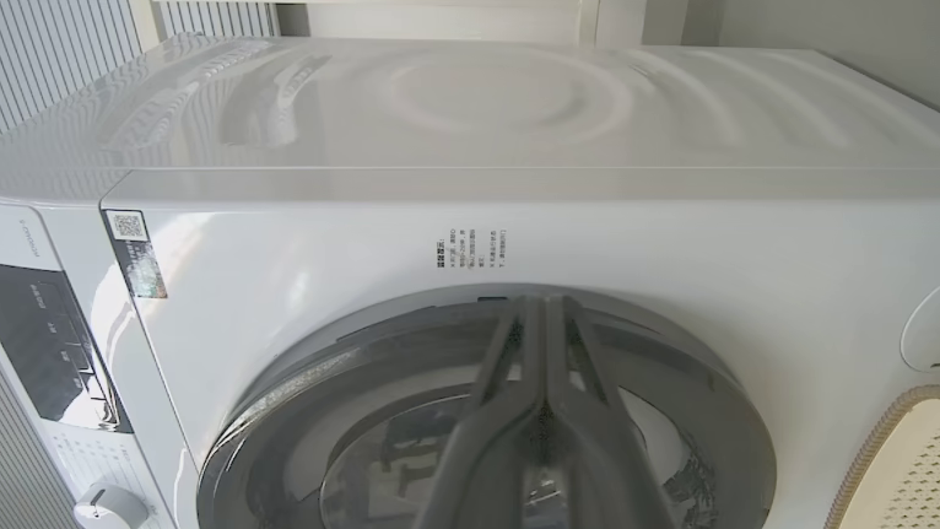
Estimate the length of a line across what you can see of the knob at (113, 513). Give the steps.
Physical size ≈ 5.2 cm
Edge pixels: (82, 498), (139, 527)
Size in pixels = √((139 - 82)² + (527 - 498)²) = 64 px
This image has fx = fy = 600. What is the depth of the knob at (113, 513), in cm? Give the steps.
Distance from the camera = focal length × physical size / size in pixels = 600 × 5.2 / 64 = 48.8 cm
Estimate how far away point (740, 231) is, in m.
0.41
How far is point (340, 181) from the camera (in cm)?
40.2
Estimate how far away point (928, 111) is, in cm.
59.1
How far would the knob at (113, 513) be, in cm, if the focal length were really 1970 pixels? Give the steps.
Distance from the camera = focal length × physical size / size in pixels = 1970 × 5.2 / 64 = 160.1 cm
